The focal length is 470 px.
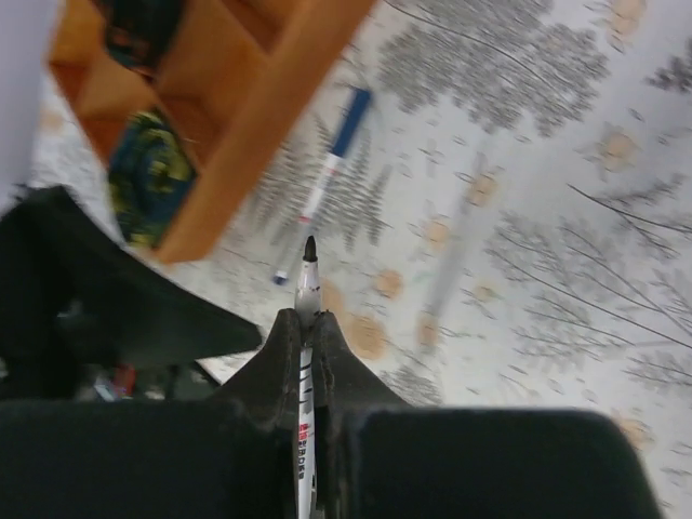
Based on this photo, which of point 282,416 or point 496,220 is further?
point 496,220

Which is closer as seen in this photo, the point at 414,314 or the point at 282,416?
the point at 282,416

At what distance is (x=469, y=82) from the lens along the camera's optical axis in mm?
253

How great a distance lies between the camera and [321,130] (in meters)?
0.309

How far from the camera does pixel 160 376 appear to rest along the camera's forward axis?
0.402 metres

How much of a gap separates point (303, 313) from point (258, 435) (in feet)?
0.315

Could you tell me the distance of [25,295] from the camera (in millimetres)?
180

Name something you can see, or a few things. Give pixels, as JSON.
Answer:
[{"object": "pen", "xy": [305, 433]}]

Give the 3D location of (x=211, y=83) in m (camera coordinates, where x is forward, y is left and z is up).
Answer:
(0.355, 0.104, 0.135)

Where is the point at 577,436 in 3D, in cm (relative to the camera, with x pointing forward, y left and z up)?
(3.4, -1.6, -1.3)

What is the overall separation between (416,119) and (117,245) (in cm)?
17.5

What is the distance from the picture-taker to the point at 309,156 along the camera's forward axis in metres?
0.316

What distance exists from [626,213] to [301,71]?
190 millimetres

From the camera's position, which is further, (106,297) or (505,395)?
(505,395)

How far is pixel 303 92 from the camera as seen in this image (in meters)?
0.299

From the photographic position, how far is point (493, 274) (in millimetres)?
253

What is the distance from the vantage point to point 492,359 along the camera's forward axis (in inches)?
10.11

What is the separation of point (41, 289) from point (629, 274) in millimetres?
259
